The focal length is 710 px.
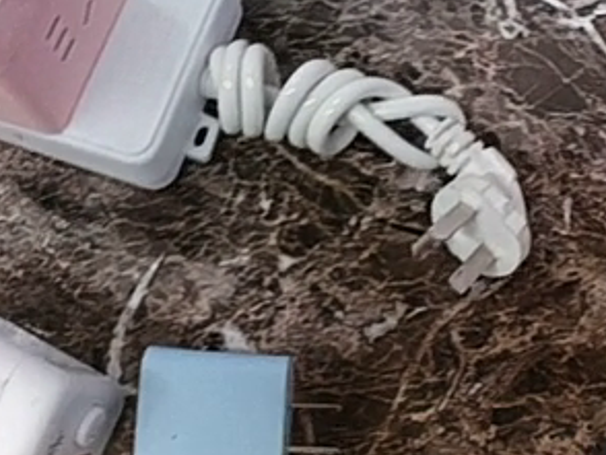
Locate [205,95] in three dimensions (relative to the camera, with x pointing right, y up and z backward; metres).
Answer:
(-0.032, 0.043, -0.229)

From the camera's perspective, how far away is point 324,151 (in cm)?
23.3

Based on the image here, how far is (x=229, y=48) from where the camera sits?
22.3 centimetres

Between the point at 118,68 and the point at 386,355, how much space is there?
0.125 meters

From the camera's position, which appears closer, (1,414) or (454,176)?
(1,414)

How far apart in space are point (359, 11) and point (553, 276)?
0.118 m

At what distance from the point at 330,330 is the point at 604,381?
9.1 centimetres

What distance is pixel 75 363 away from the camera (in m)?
0.201

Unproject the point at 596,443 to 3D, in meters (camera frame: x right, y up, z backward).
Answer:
(0.093, -0.071, -0.206)

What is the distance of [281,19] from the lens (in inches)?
9.96

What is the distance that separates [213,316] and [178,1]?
0.341ft

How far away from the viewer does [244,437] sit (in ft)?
0.622

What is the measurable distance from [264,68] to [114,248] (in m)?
0.079

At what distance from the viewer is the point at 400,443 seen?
21.2 centimetres

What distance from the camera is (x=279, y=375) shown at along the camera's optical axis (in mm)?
194

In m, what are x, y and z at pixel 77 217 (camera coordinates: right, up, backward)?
(-0.079, 0.003, -0.238)

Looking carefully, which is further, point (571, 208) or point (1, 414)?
point (571, 208)

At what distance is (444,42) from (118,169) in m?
0.123

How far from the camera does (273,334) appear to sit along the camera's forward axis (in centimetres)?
22.4

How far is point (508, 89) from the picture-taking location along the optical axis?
240 mm
